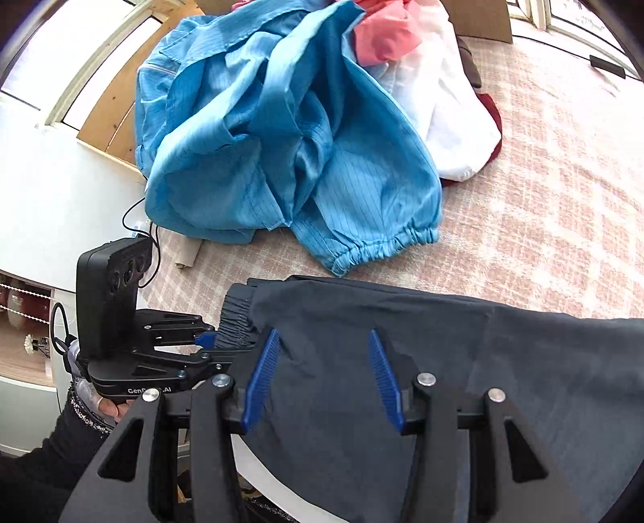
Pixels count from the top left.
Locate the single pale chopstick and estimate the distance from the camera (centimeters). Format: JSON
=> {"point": null, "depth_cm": null}
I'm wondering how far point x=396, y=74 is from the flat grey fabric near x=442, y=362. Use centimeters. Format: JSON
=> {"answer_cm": 19.9}
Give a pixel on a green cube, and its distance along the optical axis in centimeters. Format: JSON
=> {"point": null, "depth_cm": null}
